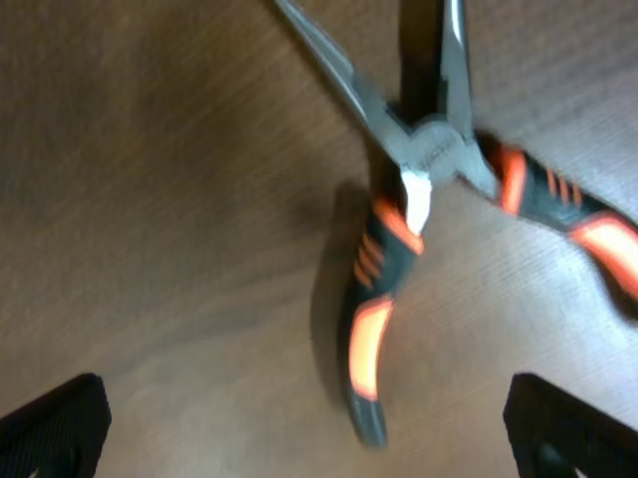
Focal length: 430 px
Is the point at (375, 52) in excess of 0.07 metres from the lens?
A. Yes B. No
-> A. Yes
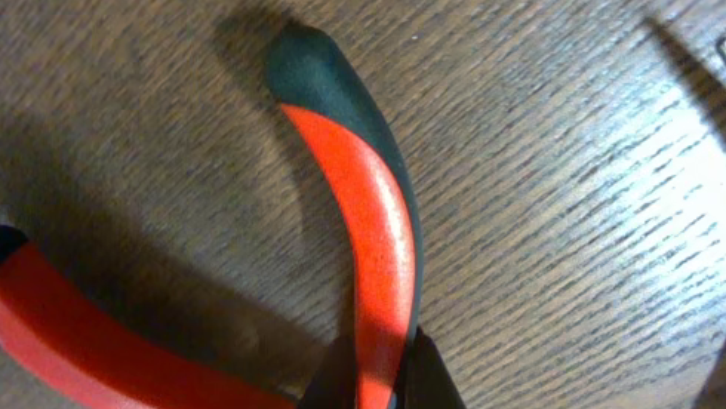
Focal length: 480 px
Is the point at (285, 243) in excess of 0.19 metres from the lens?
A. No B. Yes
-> A. No
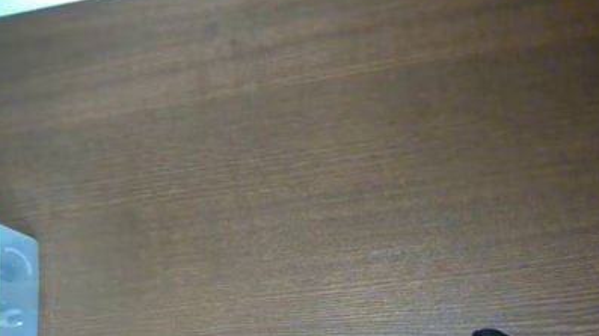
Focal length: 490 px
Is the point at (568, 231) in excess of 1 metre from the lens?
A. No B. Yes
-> A. No
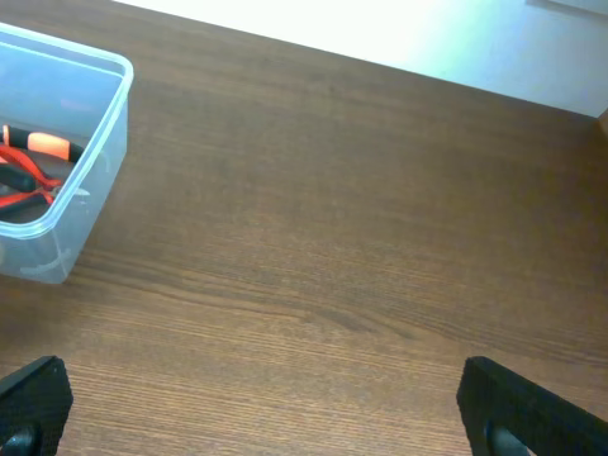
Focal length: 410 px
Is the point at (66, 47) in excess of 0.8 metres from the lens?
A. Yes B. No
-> B. No
